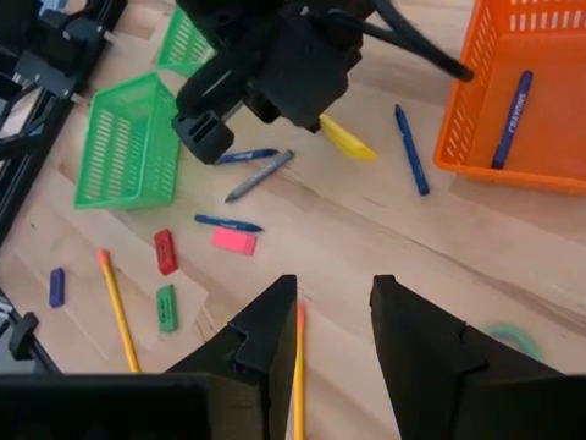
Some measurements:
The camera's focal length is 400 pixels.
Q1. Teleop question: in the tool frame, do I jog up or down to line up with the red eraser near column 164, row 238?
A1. Shift down.

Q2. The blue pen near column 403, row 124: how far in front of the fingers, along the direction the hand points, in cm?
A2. 25.6cm from the fingertips.

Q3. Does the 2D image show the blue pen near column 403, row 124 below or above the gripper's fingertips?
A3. The blue pen near column 403, row 124 appears above the gripper's fingertips in the 2D image.

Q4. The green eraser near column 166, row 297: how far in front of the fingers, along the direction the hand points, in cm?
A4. 27.3cm from the fingertips.

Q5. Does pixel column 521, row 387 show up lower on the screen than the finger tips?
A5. Yes.

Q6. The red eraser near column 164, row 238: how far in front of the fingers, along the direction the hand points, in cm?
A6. 31.5cm from the fingertips.

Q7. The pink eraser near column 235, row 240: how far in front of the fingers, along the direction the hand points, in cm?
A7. 27.3cm from the fingertips.

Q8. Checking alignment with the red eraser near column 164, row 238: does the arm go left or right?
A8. It's left for the red eraser near column 164, row 238.

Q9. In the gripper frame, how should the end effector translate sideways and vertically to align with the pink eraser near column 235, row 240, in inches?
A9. Move 3.1in left and 4.0in down.

